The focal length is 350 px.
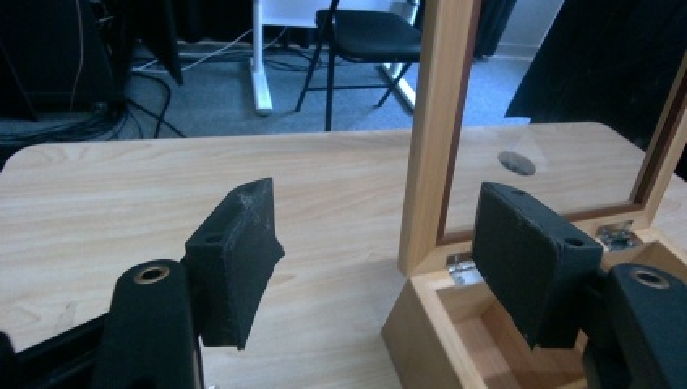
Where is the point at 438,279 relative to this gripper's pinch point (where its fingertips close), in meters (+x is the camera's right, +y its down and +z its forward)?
(0.048, 0.044, 0.100)

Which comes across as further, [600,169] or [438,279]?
[600,169]

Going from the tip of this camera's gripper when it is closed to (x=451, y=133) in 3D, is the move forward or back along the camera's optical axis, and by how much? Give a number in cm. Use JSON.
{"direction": "forward", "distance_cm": 7.3}

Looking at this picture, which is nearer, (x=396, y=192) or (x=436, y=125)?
(x=436, y=125)

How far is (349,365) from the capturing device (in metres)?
0.24

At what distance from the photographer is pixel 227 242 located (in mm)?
71

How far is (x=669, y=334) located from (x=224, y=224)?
8.0 cm

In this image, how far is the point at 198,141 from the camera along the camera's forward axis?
0.39 meters

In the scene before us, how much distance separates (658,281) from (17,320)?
12.81 inches

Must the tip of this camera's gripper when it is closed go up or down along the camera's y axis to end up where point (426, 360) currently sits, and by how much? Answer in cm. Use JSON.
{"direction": "down", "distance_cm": 8.8}

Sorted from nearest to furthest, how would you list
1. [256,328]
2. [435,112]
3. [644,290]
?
1. [644,290]
2. [435,112]
3. [256,328]

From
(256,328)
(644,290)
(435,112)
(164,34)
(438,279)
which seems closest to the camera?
(644,290)

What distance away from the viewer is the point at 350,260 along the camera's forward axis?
0.30 metres

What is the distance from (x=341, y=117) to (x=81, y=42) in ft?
3.06

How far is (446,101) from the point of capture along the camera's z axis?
177 millimetres

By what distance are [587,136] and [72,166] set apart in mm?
456

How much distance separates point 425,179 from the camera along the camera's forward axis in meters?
0.19

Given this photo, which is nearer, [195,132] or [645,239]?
[645,239]

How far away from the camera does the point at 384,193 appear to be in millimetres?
371

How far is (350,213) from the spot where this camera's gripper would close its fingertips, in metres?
0.23

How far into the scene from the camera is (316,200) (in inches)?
13.72

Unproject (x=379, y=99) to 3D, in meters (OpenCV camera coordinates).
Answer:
(0.174, -0.458, 1.694)

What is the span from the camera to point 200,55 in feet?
5.63

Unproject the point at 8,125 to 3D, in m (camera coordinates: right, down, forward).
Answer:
(-1.085, -0.225, 1.132)

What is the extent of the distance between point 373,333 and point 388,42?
1052 millimetres

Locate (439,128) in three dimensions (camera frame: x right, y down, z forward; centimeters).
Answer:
(5.0, -3.4, 18.3)
